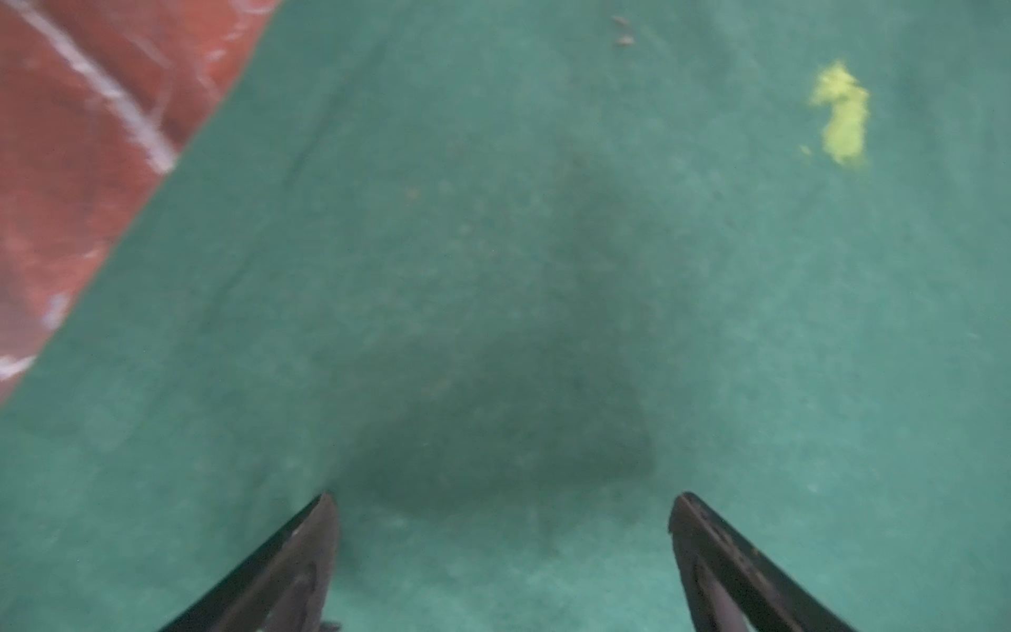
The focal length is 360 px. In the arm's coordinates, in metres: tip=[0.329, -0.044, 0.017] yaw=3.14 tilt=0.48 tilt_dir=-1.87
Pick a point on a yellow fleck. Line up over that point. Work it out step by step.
Yellow fleck: pixel (840, 93)
Where the gripper would land: (495, 501)
Offset right in the picture ~ 0.113 m
Offset up in the picture ~ 0.117 m
Picture right, in the arm's axes = (cos(yaw), sin(yaw)) = (cos(3.14), sin(3.14)) = (-1.000, 0.002)
Picture up, in the arm's axes = (-sin(yaw), cos(yaw)) = (-0.002, -1.000)
Move = offset right * picture right + offset up * picture up = 0.113 * (-1.000, 0.002) + 0.117 * (-0.002, -1.000) = (-0.113, -0.117) m
Target = tip + move = (0.329, -0.044) + (-0.113, -0.117) = (0.216, -0.161) m
Distance to move = sqrt((-0.113)**2 + (-0.117)**2) = 0.163 m
Lined up to begin with (within 0.02 m)? 0.163 >= 0.02, so no
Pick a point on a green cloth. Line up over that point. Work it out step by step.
Green cloth: pixel (496, 286)
Where the gripper would land: (495, 501)
Offset right in the picture ~ 0.000 m
Offset up in the picture ~ 0.058 m
Picture right, in the arm's axes = (cos(yaw), sin(yaw)) = (cos(3.14), sin(3.14)) = (-1.000, 0.002)
Picture up, in the arm's axes = (-sin(yaw), cos(yaw)) = (-0.002, -1.000)
Move = offset right * picture right + offset up * picture up = 0.000 * (-1.000, 0.002) + 0.058 * (-0.002, -1.000) = (0.000, -0.058) m
Target = tip + move = (0.329, -0.044) + (0.000, -0.058) = (0.329, -0.102) m
Distance to move = sqrt(0.000**2 + (-0.058)**2) = 0.058 m
Lined up to begin with (within 0.02 m)? 0.058 >= 0.02, so no
